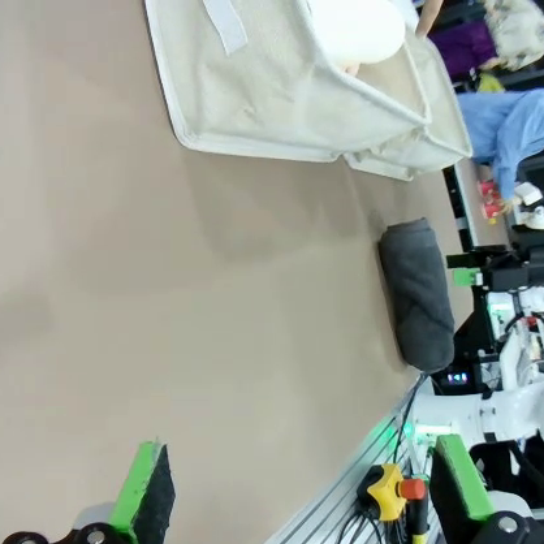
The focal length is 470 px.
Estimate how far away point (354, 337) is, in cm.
53.5
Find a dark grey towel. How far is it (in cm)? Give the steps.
Location: (415, 293)
Opposite edges: (403, 223), (434, 372)
Size in pixels = √((434 - 403)² + (372 - 223)²) = 152 px
True size ≈ 20.9 cm
Depth = focal length × true size / size in pixels = 470 × 20.9 / 152 = 64.6 cm
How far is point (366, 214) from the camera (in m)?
0.626
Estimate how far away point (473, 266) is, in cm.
60.9
